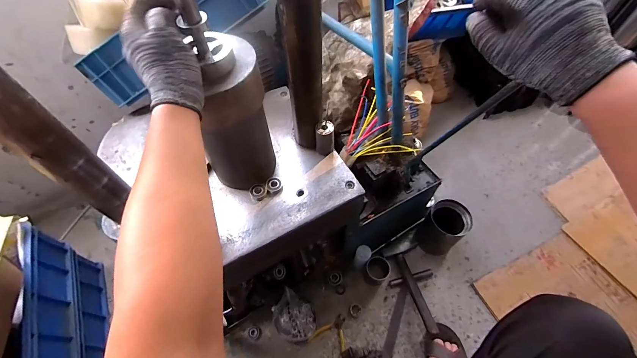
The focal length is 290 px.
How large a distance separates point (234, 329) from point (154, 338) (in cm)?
74.5

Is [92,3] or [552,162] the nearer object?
[92,3]

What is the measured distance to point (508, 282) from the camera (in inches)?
35.59

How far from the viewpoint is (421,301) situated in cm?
85.6

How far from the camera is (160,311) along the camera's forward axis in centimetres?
22.1

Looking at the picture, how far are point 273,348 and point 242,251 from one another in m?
0.45

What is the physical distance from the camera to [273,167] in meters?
0.63

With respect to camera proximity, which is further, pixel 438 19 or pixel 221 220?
pixel 438 19

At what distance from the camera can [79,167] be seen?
17.06 inches

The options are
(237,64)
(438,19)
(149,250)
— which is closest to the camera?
(149,250)

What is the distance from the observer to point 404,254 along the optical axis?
98.2 cm

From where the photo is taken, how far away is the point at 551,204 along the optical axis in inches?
41.20

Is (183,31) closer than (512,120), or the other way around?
(183,31)

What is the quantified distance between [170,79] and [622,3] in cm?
153.0

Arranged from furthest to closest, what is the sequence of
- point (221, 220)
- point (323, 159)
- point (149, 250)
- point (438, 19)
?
point (438, 19), point (323, 159), point (221, 220), point (149, 250)

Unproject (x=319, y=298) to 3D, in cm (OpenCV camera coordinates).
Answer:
(0.2, 36.3, 88.9)

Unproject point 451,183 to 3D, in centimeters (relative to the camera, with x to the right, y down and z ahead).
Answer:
(51.0, 1.7, 112.4)

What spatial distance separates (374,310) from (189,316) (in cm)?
76.3

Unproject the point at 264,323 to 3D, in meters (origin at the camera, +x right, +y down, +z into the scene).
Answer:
(-0.160, 0.428, 0.867)

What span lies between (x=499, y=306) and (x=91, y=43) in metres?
1.31

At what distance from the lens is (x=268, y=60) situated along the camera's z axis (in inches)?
34.87

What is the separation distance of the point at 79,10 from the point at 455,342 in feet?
4.13

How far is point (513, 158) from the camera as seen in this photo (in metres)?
1.20
